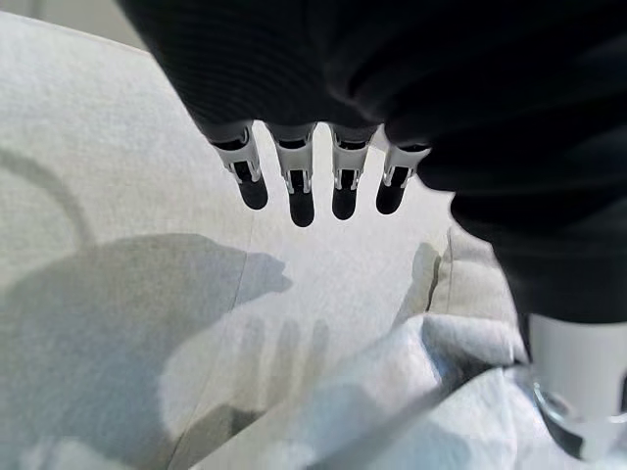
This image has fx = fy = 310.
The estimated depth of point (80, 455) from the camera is 0.138 metres.
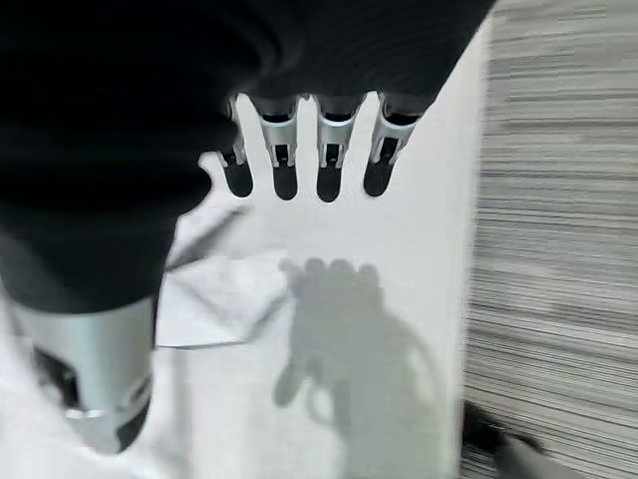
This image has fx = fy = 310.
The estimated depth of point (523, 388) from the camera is 0.791 metres.
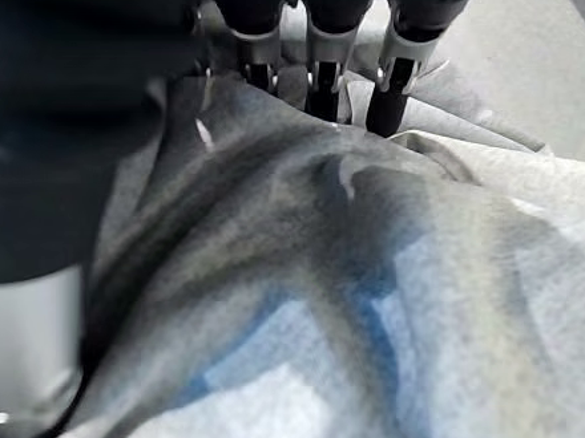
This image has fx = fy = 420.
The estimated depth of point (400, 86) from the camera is 0.138 metres.
